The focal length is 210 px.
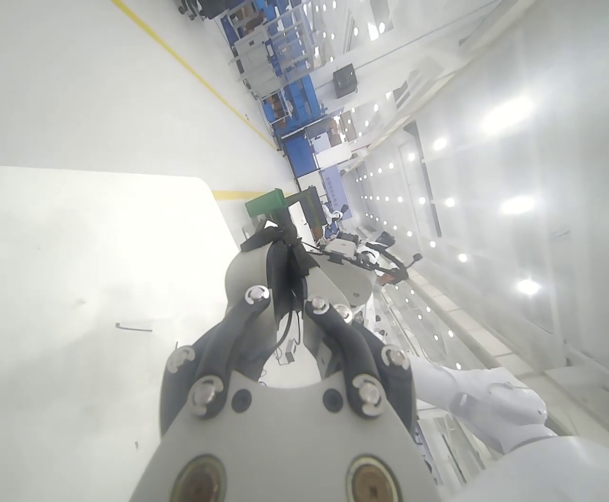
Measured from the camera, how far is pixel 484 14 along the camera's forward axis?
3.550 meters

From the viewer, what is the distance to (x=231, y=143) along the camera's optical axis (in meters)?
2.991

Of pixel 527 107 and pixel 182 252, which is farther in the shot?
pixel 527 107

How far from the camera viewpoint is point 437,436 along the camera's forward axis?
467.8cm

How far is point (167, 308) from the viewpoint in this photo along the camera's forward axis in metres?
0.406

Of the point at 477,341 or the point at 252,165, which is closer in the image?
the point at 252,165

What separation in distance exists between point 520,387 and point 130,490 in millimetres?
684

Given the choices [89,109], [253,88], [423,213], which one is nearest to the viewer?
[89,109]

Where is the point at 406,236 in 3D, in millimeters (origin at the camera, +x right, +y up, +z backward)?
(3788, 450, -7098)

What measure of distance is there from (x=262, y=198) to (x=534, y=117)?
433.5 centimetres

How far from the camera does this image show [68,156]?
0.974 metres

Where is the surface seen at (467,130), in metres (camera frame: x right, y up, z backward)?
(3.515, 2.397, -4.276)

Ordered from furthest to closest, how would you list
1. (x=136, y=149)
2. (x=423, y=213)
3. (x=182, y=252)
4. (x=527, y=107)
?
(x=423, y=213) → (x=527, y=107) → (x=136, y=149) → (x=182, y=252)

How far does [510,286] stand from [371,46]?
569.1cm

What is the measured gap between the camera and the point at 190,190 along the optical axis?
0.595 metres

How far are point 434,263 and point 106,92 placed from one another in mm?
7594

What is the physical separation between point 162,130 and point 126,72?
1.243 ft

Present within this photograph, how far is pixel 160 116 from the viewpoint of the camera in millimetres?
1697

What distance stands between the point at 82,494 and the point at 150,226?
37.2cm

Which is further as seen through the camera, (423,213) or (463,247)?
(423,213)

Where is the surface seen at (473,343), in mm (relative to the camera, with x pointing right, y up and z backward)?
(4478, -2348, -5275)

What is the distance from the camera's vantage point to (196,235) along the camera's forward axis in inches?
21.99

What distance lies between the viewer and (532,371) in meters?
4.380
